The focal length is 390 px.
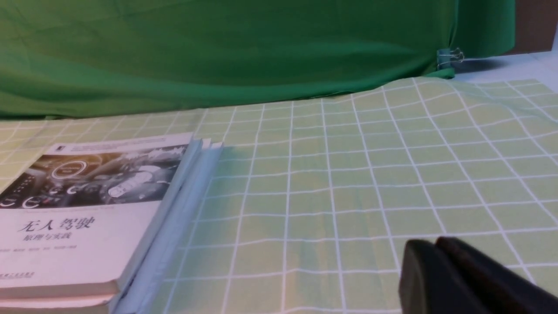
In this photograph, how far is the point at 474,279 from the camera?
0.282 ft

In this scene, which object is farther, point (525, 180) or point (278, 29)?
point (278, 29)

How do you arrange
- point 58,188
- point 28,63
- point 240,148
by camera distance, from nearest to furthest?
point 58,188 < point 240,148 < point 28,63

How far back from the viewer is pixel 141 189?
370 mm

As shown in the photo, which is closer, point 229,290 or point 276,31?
point 229,290

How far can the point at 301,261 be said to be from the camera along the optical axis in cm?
31.7

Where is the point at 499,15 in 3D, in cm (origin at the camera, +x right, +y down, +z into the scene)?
(30.1, -21.1, 56.4)

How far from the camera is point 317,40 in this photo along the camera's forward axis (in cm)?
58.4

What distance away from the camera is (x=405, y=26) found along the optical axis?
57.3 cm

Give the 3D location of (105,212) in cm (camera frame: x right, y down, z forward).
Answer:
(-15.8, 4.2, 34.6)

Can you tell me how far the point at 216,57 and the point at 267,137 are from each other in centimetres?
17.5

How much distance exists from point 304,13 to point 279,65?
83 mm

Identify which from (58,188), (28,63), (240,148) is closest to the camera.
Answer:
(58,188)

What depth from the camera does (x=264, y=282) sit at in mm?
303

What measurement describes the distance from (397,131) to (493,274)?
1.332 feet

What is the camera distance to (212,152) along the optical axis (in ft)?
1.561

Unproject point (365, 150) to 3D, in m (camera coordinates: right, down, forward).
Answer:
(0.089, -0.015, 0.451)

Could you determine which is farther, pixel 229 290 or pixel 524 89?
pixel 524 89

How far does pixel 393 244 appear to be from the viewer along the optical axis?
0.320 metres

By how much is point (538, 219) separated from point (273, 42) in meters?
0.413

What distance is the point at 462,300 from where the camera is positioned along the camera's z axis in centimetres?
8.0

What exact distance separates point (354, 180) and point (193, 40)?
34.0 centimetres

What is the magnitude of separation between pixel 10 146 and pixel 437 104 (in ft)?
1.983
